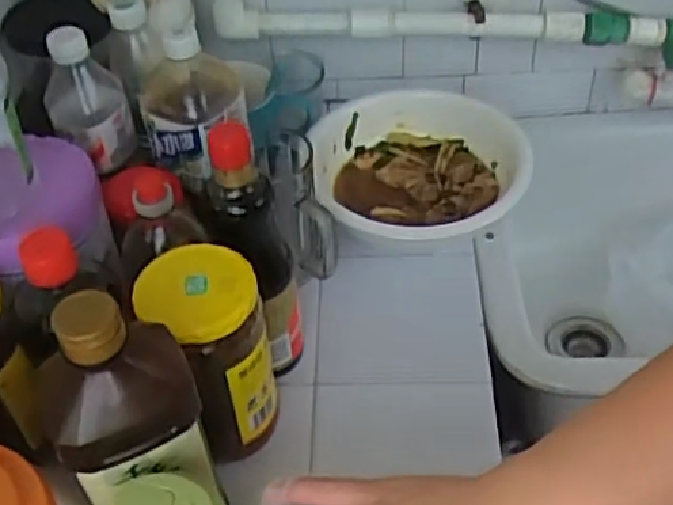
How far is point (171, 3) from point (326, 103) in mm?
252

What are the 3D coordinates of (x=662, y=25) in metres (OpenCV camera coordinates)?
(0.346, -0.241, 0.885)

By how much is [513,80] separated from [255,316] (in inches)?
21.24

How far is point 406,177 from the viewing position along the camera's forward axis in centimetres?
83.6

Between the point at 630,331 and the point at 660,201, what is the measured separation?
0.542 ft

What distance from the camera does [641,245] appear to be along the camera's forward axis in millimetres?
1030

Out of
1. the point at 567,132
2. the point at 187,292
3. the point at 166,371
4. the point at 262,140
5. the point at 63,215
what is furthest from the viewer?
the point at 567,132

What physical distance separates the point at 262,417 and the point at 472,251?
0.290m

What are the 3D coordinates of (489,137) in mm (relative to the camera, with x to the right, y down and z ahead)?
(157, -118, 855)

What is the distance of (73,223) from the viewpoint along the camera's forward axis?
637mm

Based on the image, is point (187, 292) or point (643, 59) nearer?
point (187, 292)

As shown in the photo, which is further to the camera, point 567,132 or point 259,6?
point 567,132

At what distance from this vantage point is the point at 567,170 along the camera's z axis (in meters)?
0.996

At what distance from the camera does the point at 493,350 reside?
0.739 meters

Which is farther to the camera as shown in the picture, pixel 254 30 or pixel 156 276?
pixel 254 30

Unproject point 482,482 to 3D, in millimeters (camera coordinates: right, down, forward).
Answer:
(67, 105, 378)

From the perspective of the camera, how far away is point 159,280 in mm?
559

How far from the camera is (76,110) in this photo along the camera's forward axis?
0.726 m

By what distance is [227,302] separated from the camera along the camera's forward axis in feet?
1.796

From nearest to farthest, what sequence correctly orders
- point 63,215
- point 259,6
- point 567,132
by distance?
point 63,215 → point 259,6 → point 567,132

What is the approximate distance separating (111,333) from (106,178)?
366 millimetres

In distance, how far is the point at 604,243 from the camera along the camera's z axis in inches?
40.41

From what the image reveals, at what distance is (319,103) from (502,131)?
0.243m
